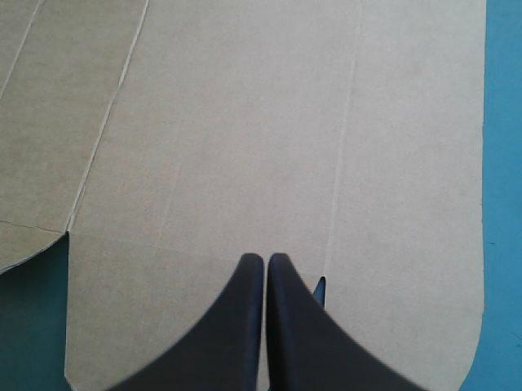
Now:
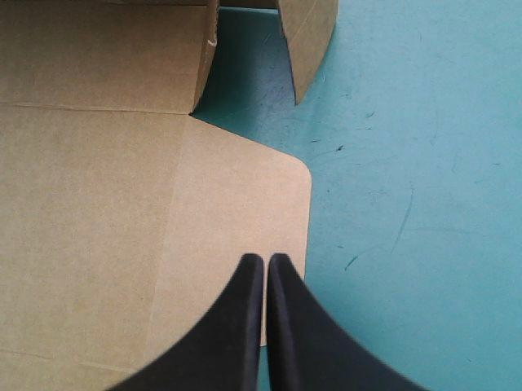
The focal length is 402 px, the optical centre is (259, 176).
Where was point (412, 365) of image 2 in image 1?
out of view
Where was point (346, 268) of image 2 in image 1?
hidden
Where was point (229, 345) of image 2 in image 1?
on the gripper
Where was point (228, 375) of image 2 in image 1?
on the gripper
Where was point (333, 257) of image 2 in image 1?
hidden
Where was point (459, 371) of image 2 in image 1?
out of view
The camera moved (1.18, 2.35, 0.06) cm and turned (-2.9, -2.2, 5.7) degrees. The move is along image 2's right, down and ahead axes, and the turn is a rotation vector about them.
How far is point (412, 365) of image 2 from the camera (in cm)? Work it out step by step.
Same point in image 1: out of view, so can't triangulate
Depth ≈ 24.3 cm
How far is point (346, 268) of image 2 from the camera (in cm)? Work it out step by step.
Same point in image 1: hidden, so can't triangulate
Depth ≈ 26.2 cm
